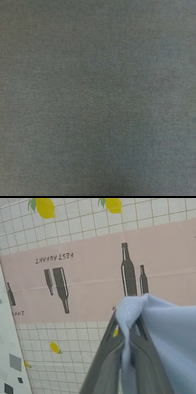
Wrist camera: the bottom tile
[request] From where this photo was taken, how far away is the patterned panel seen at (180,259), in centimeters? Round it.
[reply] 54
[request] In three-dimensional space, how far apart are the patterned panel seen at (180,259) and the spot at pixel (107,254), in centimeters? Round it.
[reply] 24
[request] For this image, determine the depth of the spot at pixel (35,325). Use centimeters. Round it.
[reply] 81
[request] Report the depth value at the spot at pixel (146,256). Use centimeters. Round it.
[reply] 58
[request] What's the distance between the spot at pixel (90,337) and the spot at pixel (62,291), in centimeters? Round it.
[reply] 21
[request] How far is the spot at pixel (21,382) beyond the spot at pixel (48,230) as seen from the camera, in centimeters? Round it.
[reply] 22
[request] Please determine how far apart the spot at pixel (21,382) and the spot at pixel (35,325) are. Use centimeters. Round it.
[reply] 34
